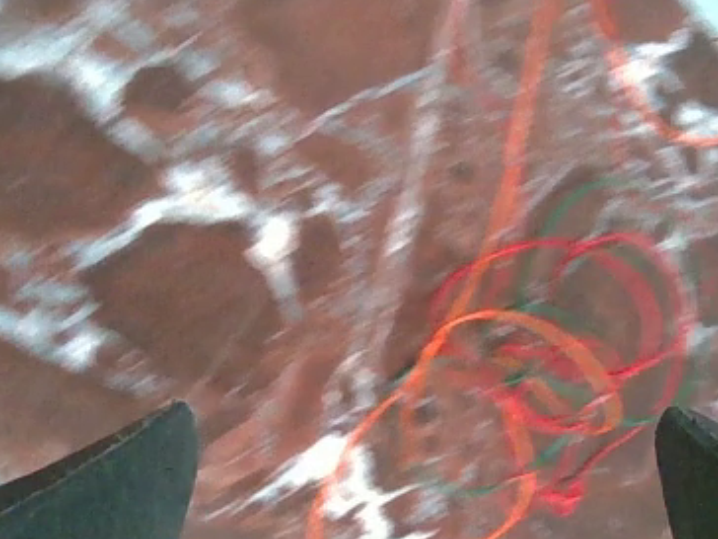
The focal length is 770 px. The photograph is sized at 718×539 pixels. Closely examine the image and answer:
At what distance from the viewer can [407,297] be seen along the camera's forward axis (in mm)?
333

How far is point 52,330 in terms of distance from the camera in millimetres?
262

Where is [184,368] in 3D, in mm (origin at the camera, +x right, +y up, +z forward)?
(-63, -36, 286)

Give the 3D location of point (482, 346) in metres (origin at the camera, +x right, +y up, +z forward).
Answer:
(0.058, -0.036, 0.358)

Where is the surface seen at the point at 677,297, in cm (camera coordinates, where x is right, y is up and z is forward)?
(18.4, -1.6, 43.0)

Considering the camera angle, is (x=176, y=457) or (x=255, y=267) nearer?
(x=176, y=457)

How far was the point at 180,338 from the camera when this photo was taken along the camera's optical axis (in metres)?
0.28

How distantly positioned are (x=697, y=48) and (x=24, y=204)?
34.5 centimetres

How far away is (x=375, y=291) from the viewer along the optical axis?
325mm

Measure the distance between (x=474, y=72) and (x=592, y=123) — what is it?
0.08 meters

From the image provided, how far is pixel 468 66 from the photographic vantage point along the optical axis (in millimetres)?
336

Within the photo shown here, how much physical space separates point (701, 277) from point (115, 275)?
1.086 feet

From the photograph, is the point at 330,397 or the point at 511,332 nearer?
the point at 330,397

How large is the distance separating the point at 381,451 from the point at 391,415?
0.053 feet

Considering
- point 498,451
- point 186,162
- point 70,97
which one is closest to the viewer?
point 70,97

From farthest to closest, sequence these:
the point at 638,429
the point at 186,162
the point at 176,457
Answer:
the point at 638,429 → the point at 186,162 → the point at 176,457

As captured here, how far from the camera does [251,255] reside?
0.29m

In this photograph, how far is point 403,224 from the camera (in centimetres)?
32.8

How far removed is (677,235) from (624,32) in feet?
0.38

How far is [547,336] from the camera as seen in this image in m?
0.38

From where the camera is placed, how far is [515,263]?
363 millimetres

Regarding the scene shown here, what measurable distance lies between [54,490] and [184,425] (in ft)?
0.14

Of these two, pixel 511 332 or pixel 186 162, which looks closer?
pixel 186 162
